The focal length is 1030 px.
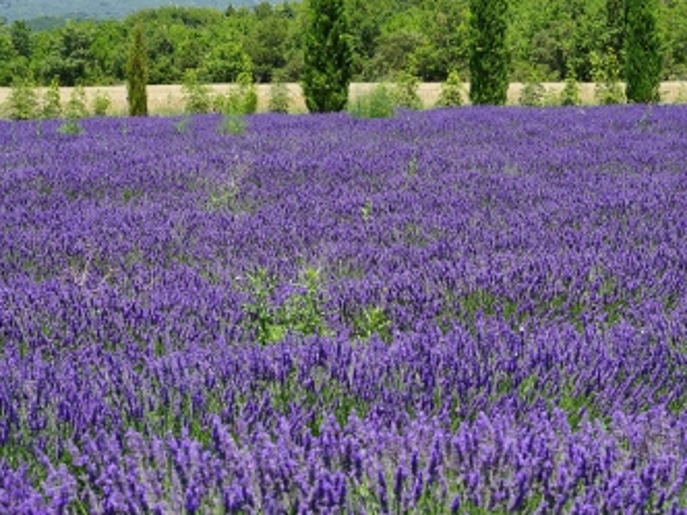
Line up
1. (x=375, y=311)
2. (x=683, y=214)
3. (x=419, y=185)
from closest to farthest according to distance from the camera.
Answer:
1. (x=375, y=311)
2. (x=683, y=214)
3. (x=419, y=185)

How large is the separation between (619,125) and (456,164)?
4.03 metres

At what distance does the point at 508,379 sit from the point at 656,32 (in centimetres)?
2103

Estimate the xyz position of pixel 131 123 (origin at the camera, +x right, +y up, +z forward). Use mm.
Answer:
(-2422, 1536, 11751)

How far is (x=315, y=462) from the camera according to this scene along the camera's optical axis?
5.36ft

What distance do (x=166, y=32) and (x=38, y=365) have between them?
63002mm

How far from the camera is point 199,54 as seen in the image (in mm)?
58812

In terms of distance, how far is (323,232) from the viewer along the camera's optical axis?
4.39 meters

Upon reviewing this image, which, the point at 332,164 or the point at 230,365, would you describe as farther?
the point at 332,164

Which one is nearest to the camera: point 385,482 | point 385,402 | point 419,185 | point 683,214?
point 385,482

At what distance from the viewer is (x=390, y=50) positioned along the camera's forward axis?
2133 inches

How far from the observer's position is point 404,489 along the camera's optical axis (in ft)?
5.17

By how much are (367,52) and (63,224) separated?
179 feet

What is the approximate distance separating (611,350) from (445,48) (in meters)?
50.6

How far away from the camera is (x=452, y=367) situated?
2342mm

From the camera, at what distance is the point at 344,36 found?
64.3 ft

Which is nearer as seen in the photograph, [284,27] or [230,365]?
[230,365]

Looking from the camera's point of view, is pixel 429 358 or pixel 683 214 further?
pixel 683 214

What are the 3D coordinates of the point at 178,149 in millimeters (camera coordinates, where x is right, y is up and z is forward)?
(-1256, 822, 7863)

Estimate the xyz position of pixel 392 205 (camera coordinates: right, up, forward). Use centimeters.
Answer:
(24, 26, 516)

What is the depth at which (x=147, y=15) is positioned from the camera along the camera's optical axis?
79.2 m

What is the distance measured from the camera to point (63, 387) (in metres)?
2.19

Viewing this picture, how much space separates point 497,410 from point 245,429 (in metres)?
0.54
